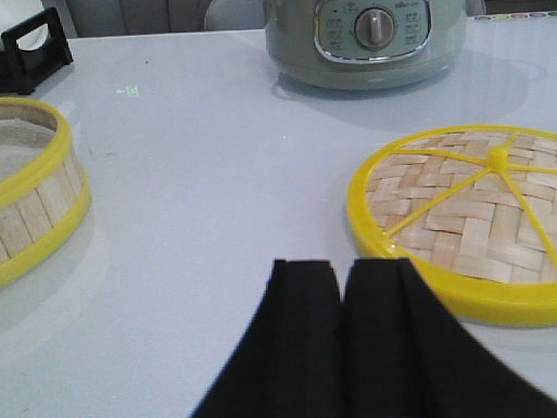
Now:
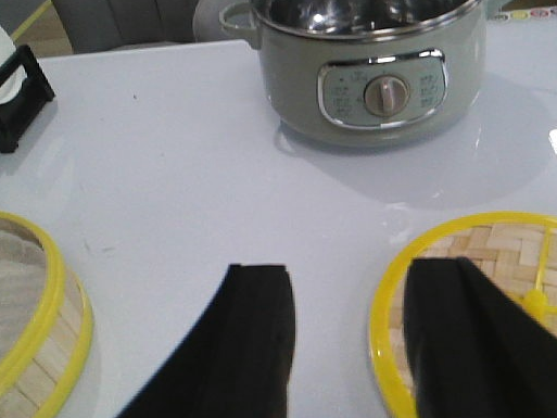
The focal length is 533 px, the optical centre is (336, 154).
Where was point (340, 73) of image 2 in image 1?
[334, 4]
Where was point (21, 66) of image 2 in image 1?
[46, 24]
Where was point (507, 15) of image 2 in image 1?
[490, 17]
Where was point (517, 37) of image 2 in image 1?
[498, 29]
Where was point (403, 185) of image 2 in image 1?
[387, 117]
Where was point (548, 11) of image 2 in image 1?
[527, 15]
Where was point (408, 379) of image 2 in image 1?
[383, 221]
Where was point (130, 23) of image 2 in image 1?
hidden
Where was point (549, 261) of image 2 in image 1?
[515, 144]
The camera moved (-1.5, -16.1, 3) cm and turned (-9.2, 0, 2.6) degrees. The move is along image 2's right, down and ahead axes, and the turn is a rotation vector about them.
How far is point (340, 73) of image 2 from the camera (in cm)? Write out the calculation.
In image 1: (334, 4)
Lens distortion: small
With the camera's turn undone = (334, 4) rotated by (9.2, 0, -2.6) degrees = (325, -93)
Shift in y = -93 − 73 = -166 px
Pixels from centre = -93 − 154 = -247 px
Depth = (focal length × move down − pixels from centre × move ahead) ÷ shift = (533 × (-16.1) − (-247) × 3) ÷ (-166) = (-8581.3 − (-741)) ÷ (-166) = -7840.3 ÷ (-166) = 47.2 cm
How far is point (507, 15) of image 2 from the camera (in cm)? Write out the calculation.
In image 1: (490, 17)
Lens distortion: small
With the camera's turn undone = (490, 17) rotated by (9.2, 0, -2.6) degrees = (490, -86)
Shift in y = -86 − 15 = -101 px
Pixels from centre = -86 − 154 = -240 px
Depth = (focal length × move down − pixels from centre × move ahead) ÷ shift = (533 × (-16.1) − (-240) × 3) ÷ (-101) = (-8581.3 − (-720)) ÷ (-101) = -7861.3 ÷ (-101) = 77.8 cm
